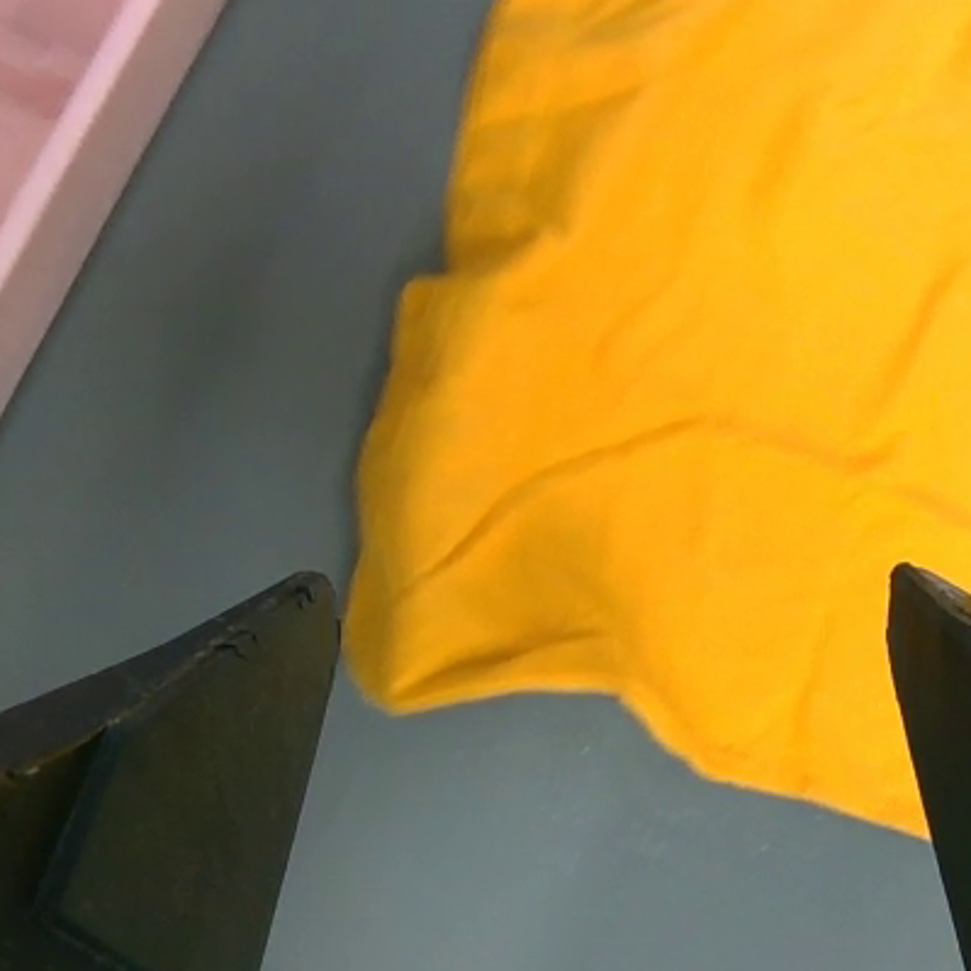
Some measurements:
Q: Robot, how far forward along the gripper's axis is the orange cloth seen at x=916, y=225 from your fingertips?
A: Approx. 19.4 centimeters.
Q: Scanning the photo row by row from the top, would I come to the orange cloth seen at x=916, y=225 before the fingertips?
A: Yes.
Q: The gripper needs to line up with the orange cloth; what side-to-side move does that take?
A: Close to 10.5 centimeters to the right.
